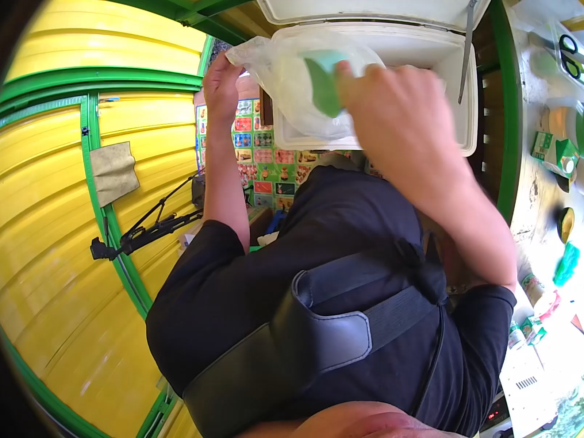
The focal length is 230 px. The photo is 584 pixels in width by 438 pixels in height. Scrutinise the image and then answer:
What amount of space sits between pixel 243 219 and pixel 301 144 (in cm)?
22.6

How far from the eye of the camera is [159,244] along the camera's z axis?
1.049 meters

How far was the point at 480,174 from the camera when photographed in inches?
40.01

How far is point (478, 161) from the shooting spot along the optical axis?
3.259 feet

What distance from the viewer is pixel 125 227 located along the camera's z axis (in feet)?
3.078

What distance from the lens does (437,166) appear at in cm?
12.8

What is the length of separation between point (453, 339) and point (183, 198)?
45.96 inches

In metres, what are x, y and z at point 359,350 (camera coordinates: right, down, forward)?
(0.047, 0.100, 0.143)

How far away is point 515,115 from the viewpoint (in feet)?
0.895

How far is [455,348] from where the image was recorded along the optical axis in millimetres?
159

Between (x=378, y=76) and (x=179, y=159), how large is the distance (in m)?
1.797

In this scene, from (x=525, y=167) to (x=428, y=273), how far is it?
16.71 inches

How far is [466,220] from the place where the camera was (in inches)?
5.72

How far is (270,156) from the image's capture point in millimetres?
1339

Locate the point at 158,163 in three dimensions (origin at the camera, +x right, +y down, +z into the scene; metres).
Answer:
(-0.973, -0.381, 1.378)

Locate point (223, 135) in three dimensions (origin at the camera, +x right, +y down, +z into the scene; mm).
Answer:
(-115, -133, 335)
